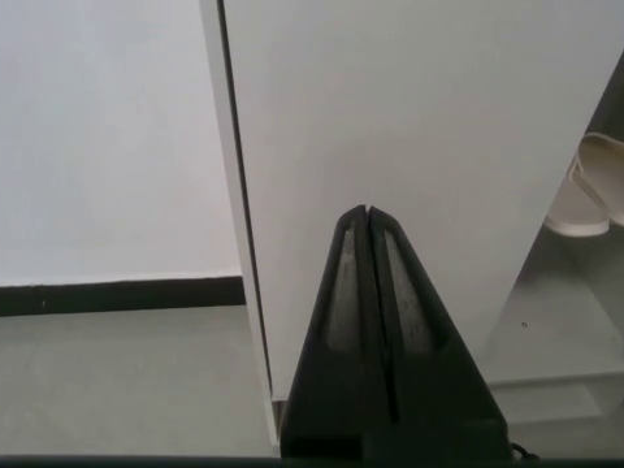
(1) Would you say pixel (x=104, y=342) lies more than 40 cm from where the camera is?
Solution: yes
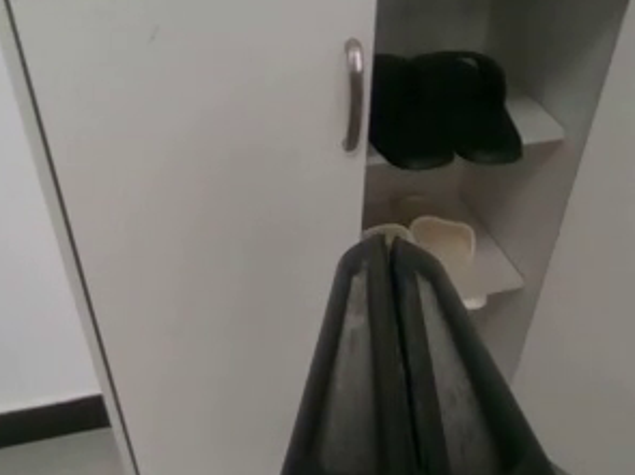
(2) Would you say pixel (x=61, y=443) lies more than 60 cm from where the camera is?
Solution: yes
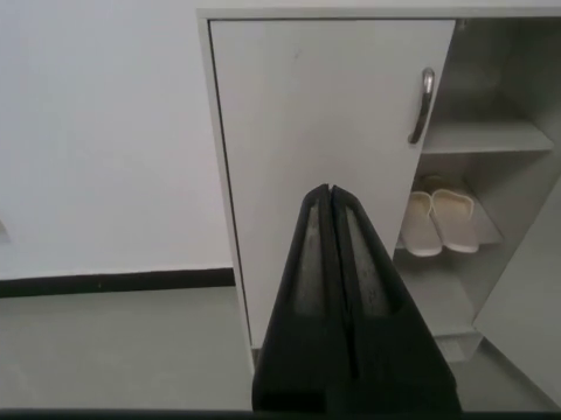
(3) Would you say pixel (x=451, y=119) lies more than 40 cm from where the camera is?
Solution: yes
